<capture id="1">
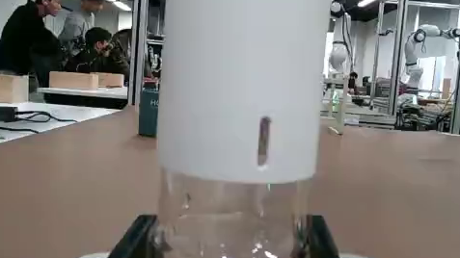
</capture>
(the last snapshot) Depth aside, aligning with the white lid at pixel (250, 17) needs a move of 1 cm to the right and 8 cm up.
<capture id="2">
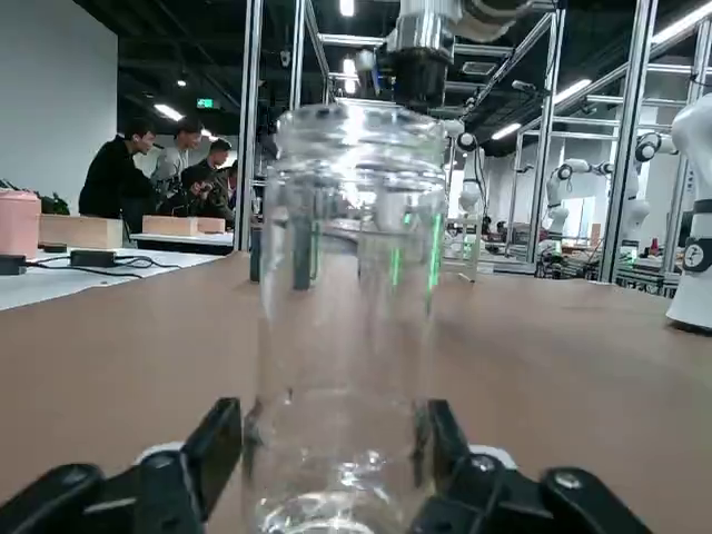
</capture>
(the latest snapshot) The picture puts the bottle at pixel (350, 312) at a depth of 11 cm.
